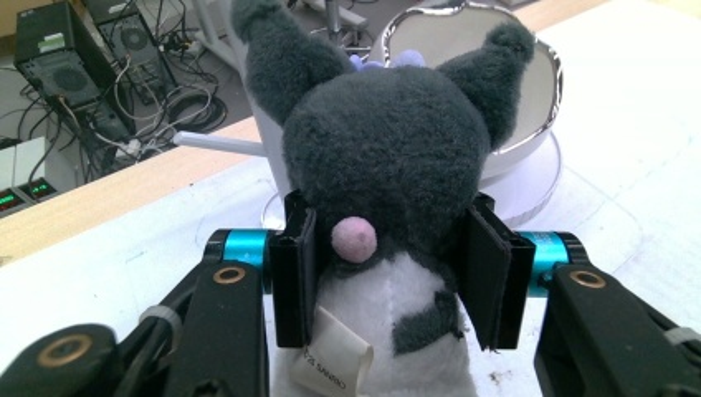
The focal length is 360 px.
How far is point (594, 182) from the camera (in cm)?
28.4
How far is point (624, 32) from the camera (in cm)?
41.8
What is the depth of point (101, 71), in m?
1.226
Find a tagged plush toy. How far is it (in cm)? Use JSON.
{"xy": [395, 129], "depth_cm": 8.1}
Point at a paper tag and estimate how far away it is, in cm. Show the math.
Pixel: (329, 368)
Edges: (309, 345), (365, 370)
Span in pixels = √((365 - 309)² + (370 - 345)²) = 61 px
Physical span ≈ 1.4 cm
Depth = focal length · physical span / span in pixels = 360 · 1.4 / 61 = 8.3 cm
